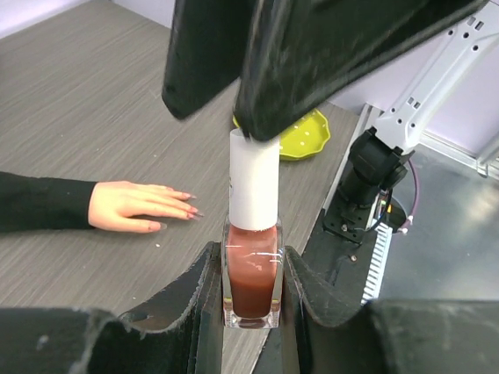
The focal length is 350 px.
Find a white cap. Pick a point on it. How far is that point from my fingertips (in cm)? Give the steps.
Where the fingertips would meet: pixel (251, 250), depth ~ 14.9 cm
White cap: pixel (255, 160), depth ~ 10.0 cm
Forward = object depth - fingertip depth = 10.0 - 14.9 = -4.9 cm
Right of the fingertips ~ 0.2 cm
Down from the fingertips ~ -3.2 cm
Straight-line distance = sqrt(forward**2 + right**2 + down**2) = sqrt((-4.9)**2 + 0.2**2 + (-3.2)**2) = 5.9 cm
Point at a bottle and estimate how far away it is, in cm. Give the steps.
Pixel: (253, 240)
Edge pixels: (224, 228), (281, 228)
Apparent size = 281 - 224 = 57 px
Real size ~ 1.9 cm
Depth = focal length * real size / apparent size = 350 * 1.9 / 57 = 11.7 cm
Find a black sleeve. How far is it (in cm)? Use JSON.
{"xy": [15, 202], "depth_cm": 42.2}
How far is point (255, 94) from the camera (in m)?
0.08
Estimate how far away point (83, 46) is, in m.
0.71
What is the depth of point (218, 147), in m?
0.62
